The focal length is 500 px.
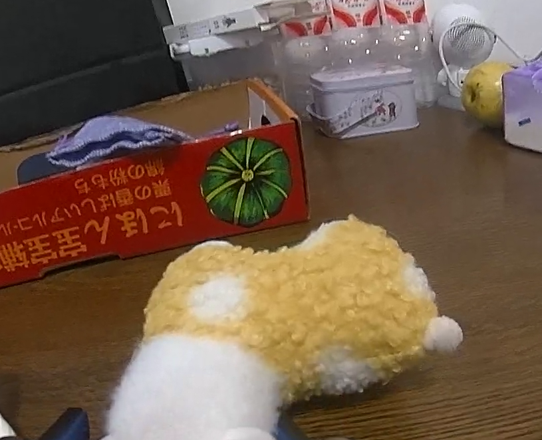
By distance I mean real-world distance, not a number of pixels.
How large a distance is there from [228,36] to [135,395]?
0.441 m

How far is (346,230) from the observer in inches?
6.08

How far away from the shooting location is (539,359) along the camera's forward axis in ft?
0.608

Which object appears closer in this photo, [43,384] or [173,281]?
[173,281]

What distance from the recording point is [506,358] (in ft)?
0.622

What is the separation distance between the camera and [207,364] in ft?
0.405

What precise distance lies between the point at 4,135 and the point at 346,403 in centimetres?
50.8

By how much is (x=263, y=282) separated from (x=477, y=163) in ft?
1.051

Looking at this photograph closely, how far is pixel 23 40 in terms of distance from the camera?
0.481m

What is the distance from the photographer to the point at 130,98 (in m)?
0.511

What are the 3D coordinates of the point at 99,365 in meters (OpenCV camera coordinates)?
(-0.083, 0.071, 0.224)

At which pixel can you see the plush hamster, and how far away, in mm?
[280,335], 134 mm

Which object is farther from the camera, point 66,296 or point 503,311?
point 66,296

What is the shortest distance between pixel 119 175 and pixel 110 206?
22mm

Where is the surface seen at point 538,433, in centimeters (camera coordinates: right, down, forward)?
(10.3, 7.2, 15.1)

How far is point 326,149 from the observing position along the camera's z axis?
482 mm

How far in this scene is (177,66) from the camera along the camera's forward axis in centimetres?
50.7

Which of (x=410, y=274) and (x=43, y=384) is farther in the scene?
(x=43, y=384)
